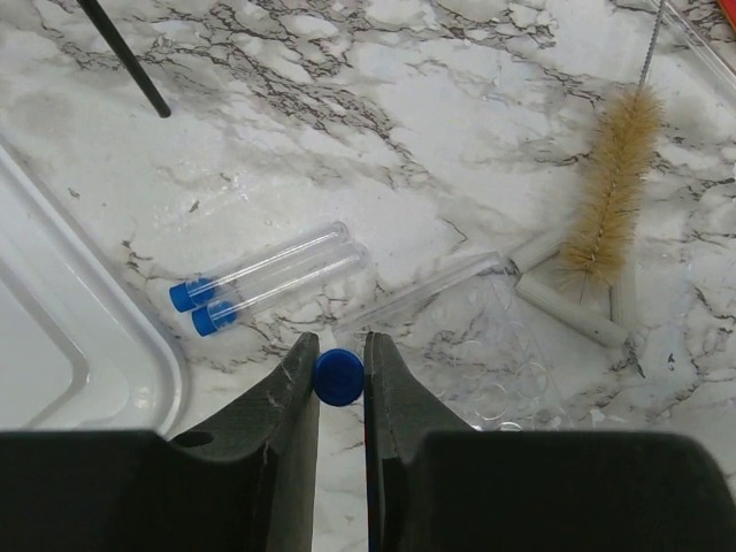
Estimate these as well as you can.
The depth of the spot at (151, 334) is 22cm.
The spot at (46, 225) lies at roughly 22cm from the camera.
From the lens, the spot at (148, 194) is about 23cm away.
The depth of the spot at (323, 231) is 23cm.
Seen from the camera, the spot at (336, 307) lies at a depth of 23cm.
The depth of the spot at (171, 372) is 22cm.
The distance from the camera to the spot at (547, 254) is 23cm.
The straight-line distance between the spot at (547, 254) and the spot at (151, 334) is 19cm.
